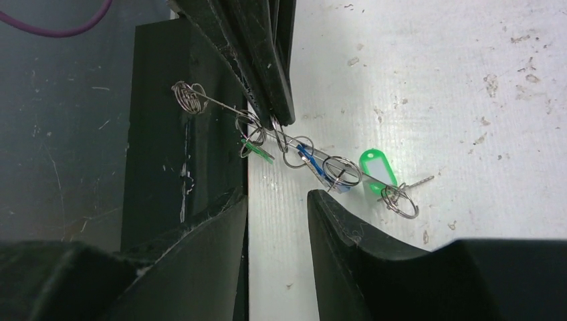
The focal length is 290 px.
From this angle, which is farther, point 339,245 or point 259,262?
point 259,262

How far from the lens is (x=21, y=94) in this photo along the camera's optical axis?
0.359 metres

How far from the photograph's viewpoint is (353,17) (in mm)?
292

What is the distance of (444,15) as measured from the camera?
274 mm

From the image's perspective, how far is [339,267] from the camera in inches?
2.88

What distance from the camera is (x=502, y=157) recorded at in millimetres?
243

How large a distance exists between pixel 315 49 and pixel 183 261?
27.5cm

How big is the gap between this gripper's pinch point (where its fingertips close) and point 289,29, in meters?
0.088

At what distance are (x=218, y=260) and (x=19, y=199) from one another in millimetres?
372

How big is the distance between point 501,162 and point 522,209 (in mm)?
41

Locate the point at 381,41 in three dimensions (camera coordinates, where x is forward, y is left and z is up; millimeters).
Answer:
(282, -98, 116)

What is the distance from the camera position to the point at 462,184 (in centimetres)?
24.6

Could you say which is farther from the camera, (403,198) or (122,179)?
(122,179)

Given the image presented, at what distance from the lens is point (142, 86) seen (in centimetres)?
32.5

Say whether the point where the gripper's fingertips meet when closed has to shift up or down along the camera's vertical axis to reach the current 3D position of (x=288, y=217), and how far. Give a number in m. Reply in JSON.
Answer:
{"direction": "down", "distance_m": 0.034}

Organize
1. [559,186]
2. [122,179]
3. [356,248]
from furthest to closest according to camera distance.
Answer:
[122,179] → [559,186] → [356,248]

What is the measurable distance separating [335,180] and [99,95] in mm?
287

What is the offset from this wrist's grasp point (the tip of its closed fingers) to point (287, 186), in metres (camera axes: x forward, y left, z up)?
(0.126, -0.008, -0.006)

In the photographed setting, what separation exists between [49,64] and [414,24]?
0.427 metres

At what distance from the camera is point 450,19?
0.272m

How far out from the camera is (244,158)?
28.9 centimetres

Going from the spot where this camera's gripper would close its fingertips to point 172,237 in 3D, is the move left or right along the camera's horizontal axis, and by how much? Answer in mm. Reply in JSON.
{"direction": "left", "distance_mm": 29}

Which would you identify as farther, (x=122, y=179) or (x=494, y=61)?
(x=122, y=179)

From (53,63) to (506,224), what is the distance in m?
0.514

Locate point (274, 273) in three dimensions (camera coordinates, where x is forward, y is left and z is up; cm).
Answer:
(26.3, 0.6, -10.2)

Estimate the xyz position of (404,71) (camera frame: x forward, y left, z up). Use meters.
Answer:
(0.272, -0.116, 0.084)

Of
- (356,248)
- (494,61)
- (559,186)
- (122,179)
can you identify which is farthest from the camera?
(122,179)
